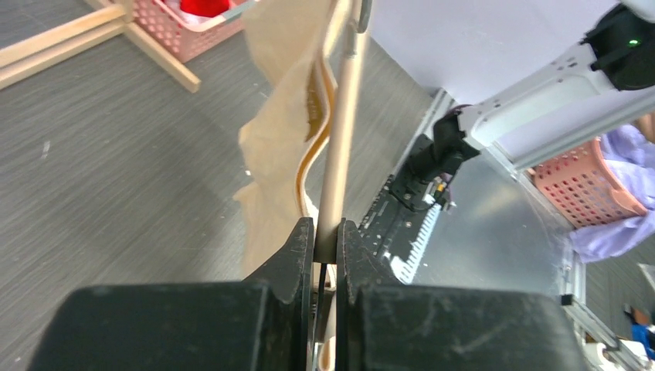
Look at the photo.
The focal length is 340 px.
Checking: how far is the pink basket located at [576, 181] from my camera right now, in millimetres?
820 millimetres.
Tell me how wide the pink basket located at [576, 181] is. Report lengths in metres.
0.158 metres.
